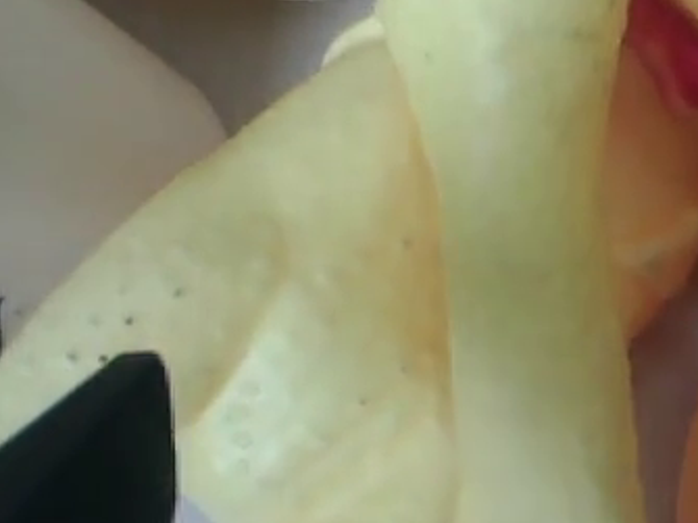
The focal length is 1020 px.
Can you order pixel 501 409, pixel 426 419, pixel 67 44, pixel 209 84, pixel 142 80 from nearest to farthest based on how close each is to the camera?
pixel 501 409 → pixel 426 419 → pixel 67 44 → pixel 142 80 → pixel 209 84

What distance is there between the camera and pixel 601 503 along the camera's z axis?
14.2 centimetres

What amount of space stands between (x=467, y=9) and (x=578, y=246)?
0.04m

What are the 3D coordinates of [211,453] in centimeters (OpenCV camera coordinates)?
(-2.3, 3.2, 18.0)

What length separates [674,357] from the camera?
21.1cm

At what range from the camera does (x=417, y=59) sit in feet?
0.50

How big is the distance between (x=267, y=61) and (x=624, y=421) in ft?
0.55

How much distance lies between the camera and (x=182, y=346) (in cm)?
16.9

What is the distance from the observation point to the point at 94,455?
0.10 meters

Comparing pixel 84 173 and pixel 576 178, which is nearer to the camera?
pixel 576 178

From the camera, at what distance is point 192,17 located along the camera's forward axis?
30.1cm

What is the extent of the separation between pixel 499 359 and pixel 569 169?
3.0 cm

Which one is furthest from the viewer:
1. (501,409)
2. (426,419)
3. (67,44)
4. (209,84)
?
(209,84)

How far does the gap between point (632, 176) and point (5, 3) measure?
0.12 m

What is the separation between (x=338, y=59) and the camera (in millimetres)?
193

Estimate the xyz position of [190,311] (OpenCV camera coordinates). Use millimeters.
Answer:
(-25, 8, 170)

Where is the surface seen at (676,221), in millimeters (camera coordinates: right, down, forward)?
(62, -7, 191)

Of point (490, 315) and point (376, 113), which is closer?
point (490, 315)

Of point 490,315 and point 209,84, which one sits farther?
point 209,84

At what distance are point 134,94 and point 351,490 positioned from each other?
0.347 ft

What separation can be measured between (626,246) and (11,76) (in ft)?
0.39

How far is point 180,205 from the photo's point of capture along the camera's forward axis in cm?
17.8

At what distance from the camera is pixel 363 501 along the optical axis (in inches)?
6.95
